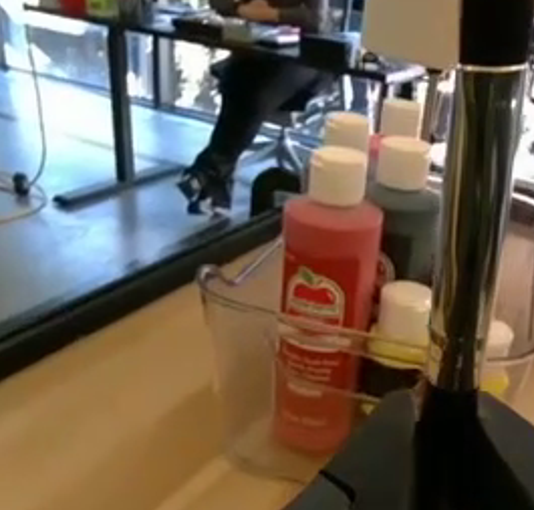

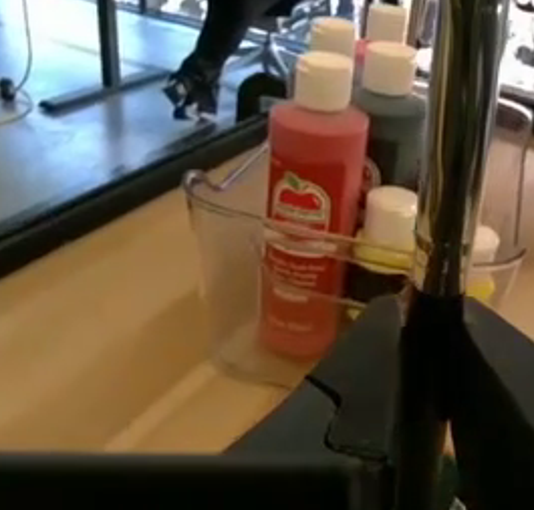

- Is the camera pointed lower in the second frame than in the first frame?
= yes
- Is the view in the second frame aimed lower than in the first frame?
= yes
